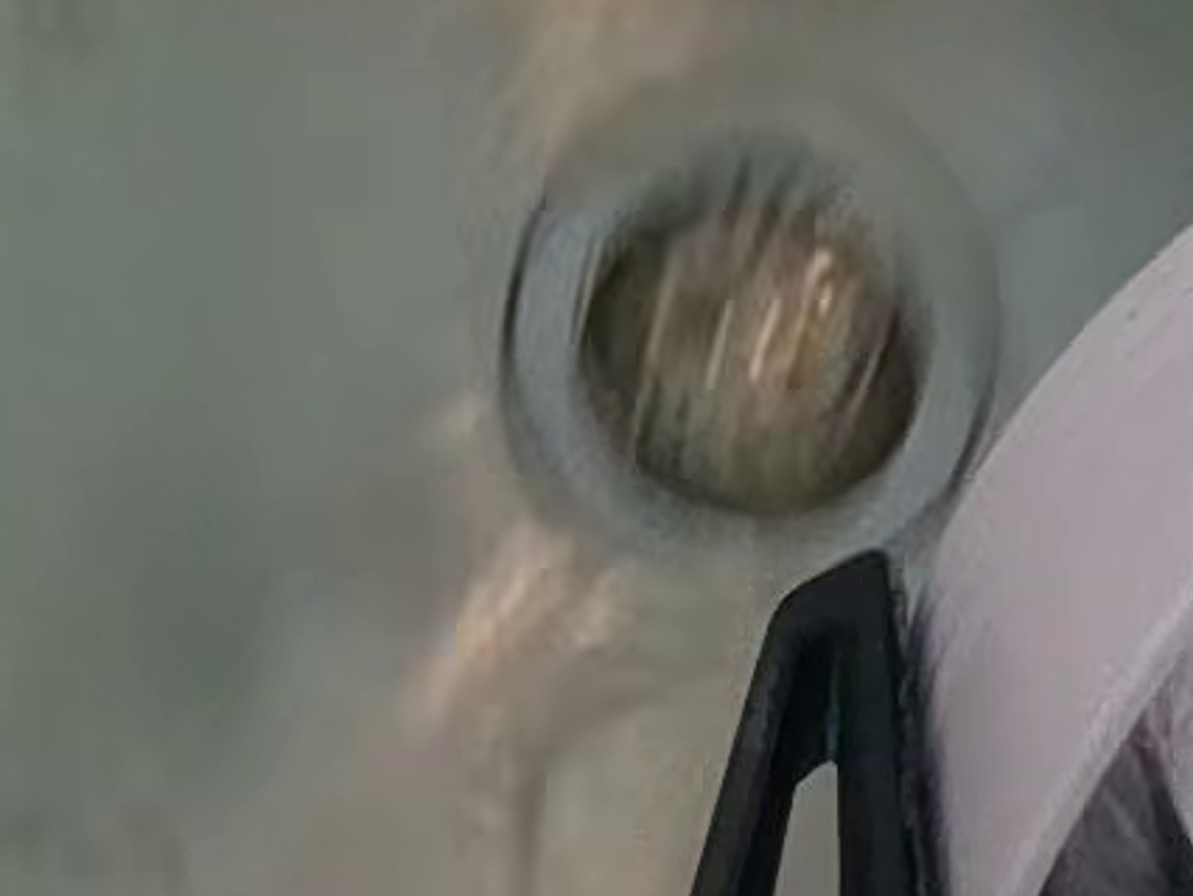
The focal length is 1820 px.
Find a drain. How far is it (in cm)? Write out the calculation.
Position in the image: (746, 348)
Edge pixels: (510, 301), (994, 328)
Apparent size = sqrt((994 - 510)**2 + (328 - 301)**2) = 485 px
True size ~ 12.2 cm
Distance from the camera = focal length * true size / apparent size = 1820 * 12.2 / 485 = 45.8 cm
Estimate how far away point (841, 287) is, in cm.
44.8
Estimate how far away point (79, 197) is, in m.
0.40
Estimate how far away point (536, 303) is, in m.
0.43
